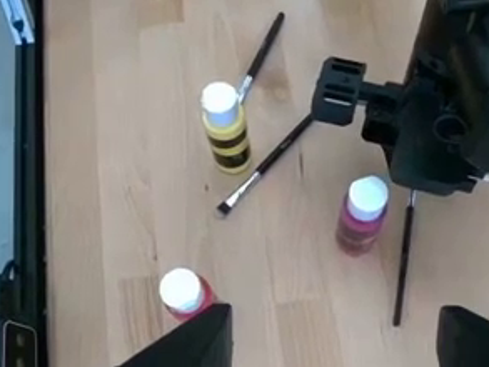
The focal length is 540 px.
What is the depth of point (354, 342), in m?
0.441
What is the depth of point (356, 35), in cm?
53.8
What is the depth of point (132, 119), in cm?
51.4
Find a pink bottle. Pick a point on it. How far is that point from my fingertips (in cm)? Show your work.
Where the fingertips would meet: pixel (342, 328), depth ≈ 10.9 cm
Pink bottle: pixel (364, 207), depth ≈ 37.3 cm
Ahead = object depth − fingertip depth = 37.3 − 10.9 = 26.4 cm
Right of the fingertips ≈ 4.1 cm
Down from the fingertips ≈ -3.8 cm
Total distance = √(ahead² + right² + down²) = √(26.4² + 4.1² + (-3.8)²) = 27.0 cm
